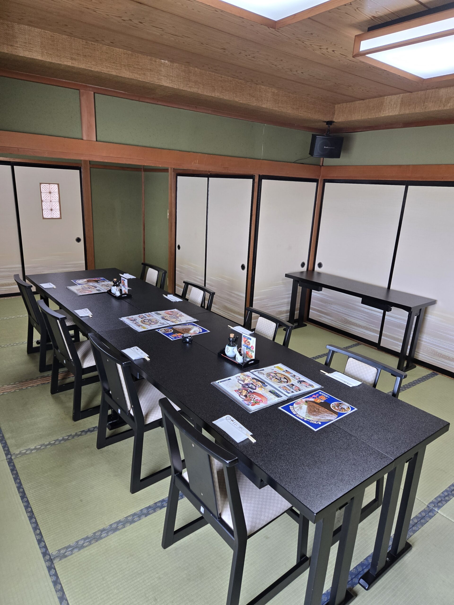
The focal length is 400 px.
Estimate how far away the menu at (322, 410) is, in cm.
181.6
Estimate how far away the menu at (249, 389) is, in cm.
192.1
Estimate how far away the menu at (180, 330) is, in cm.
271.6
